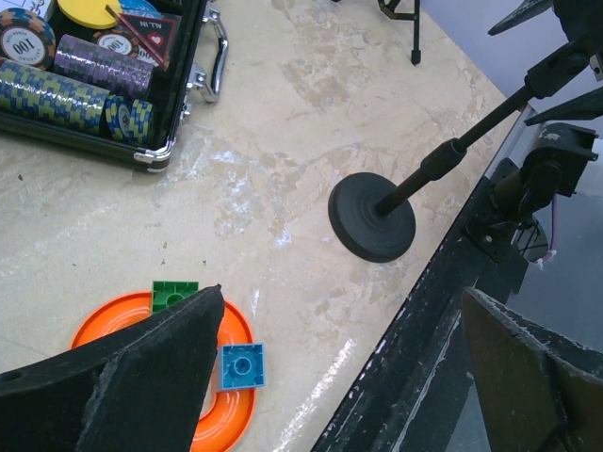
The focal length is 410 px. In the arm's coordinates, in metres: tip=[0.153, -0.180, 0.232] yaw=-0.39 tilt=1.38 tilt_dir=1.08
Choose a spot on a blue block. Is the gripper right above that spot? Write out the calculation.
Blue block: pixel (241, 363)
Where the gripper would land: (226, 375)
Error right in the picture ≈ 0.011 m
Error up in the picture ≈ 0.010 m
Picture right, in the arm's axes = (cos(yaw), sin(yaw)) = (cos(-0.39), sin(-0.39)) = (0.925, -0.380)
Picture up, in the arm's axes = (-sin(yaw), cos(yaw)) = (0.380, 0.925)
Move = error right · picture right + error up · picture up = 0.011 · (0.925, -0.380) + 0.010 · (0.380, 0.925) = (0.014, 0.005) m
Goal = tip + move = (0.153, -0.180) + (0.014, 0.005) = (0.167, -0.175) m
Length of the move = √(0.014² + 0.005²) = 0.015 m
Lined up (within 0.02 m)? 0.015 < 0.02, so yes
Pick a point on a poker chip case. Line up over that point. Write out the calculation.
Poker chip case: pixel (186, 79)
Where the gripper would land: (226, 375)
Error right in the picture ≈ -0.081 m
Error up in the picture ≈ 0.254 m
Picture right, in the arm's axes = (cos(yaw), sin(yaw)) = (cos(-0.39), sin(-0.39)) = (0.925, -0.380)
Picture up, in the arm's axes = (-sin(yaw), cos(yaw)) = (0.380, 0.925)
Move = error right · picture right + error up · picture up = -0.081 · (0.925, -0.380) + 0.254 · (0.380, 0.925) = (0.022, 0.266) m
Goal = tip + move = (0.153, -0.180) + (0.022, 0.266) = (0.175, 0.086) m
Length of the move = √(0.022² + 0.266²) = 0.267 m
Lined up before the move (within 0.02 m)? 0.267 ≥ 0.02, so no
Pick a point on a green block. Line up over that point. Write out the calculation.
Green block: pixel (170, 291)
Where the gripper would land: (226, 375)
Error right in the picture ≈ -0.049 m
Error up in the picture ≈ 0.057 m
Picture right, in the arm's axes = (cos(yaw), sin(yaw)) = (cos(-0.39), sin(-0.39)) = (0.925, -0.380)
Picture up, in the arm's axes = (-sin(yaw), cos(yaw)) = (0.380, 0.925)
Move = error right · picture right + error up · picture up = -0.049 · (0.925, -0.380) + 0.057 · (0.380, 0.925) = (-0.024, 0.071) m
Goal = tip + move = (0.153, -0.180) + (-0.024, 0.071) = (0.129, -0.109) m
Length of the move = √((-0.024)² + 0.071²) = 0.075 m
Lined up before the move (within 0.02 m)? 0.075 ≥ 0.02, so no
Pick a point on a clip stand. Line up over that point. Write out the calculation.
Clip stand: pixel (372, 217)
Where the gripper would land: (226, 375)
Error right in the picture ≈ 0.134 m
Error up in the picture ≈ 0.182 m
Picture right, in the arm's axes = (cos(yaw), sin(yaw)) = (cos(-0.39), sin(-0.39)) = (0.925, -0.380)
Picture up, in the arm's axes = (-sin(yaw), cos(yaw)) = (0.380, 0.925)
Move = error right · picture right + error up · picture up = 0.134 · (0.925, -0.380) + 0.182 · (0.380, 0.925) = (0.193, 0.117) m
Goal = tip + move = (0.153, -0.180) + (0.193, 0.117) = (0.346, -0.063) m
Length of the move = √(0.193² + 0.117²) = 0.226 m
Lined up before the move (within 0.02 m)? 0.226 ≥ 0.02, so no
